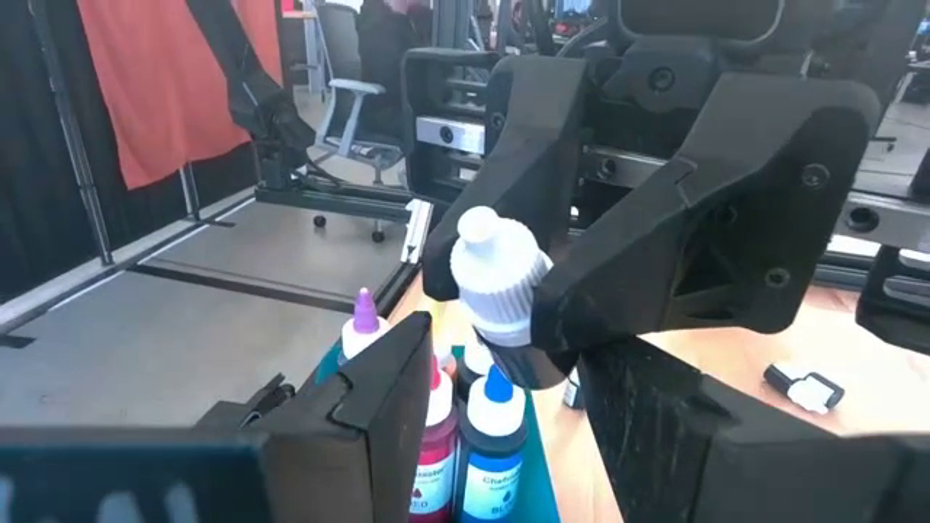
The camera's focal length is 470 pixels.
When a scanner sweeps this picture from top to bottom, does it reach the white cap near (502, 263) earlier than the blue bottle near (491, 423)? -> yes
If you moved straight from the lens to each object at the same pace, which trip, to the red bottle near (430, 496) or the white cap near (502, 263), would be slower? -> the red bottle
